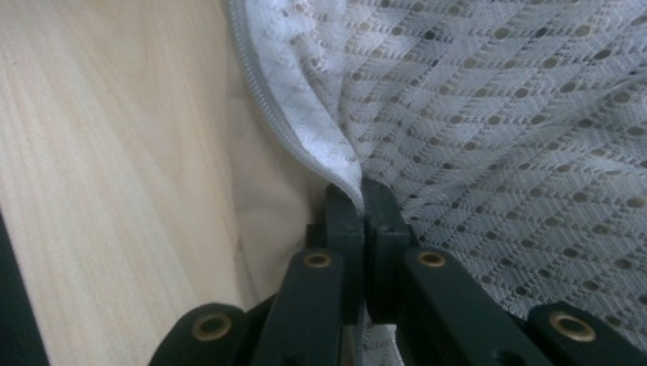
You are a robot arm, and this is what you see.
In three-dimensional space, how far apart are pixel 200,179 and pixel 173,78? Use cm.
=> 4.6
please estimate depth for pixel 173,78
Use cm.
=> 14.0
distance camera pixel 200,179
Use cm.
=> 13.5
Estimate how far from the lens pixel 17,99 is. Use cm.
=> 13.4
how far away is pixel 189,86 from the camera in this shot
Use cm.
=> 14.0
